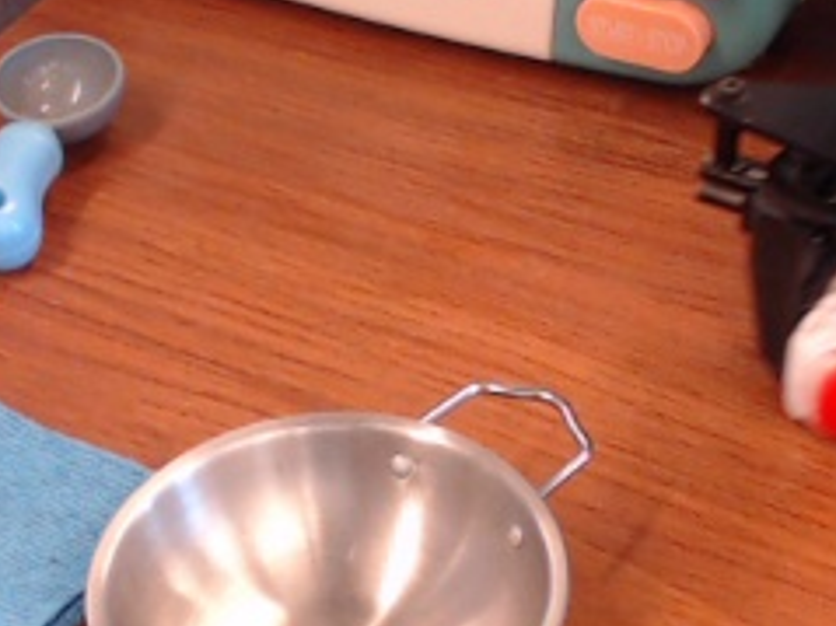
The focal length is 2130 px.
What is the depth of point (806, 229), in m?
0.477
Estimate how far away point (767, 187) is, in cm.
48.2
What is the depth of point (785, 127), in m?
0.473
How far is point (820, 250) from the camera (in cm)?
49.1
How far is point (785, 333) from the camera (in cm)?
49.9
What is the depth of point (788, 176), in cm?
48.3
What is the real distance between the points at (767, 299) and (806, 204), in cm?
2.5
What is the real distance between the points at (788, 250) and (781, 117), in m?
0.030
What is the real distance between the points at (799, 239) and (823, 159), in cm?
2.0
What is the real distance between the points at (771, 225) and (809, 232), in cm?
0.9
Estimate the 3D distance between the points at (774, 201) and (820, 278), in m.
0.028
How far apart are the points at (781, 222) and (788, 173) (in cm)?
1.2
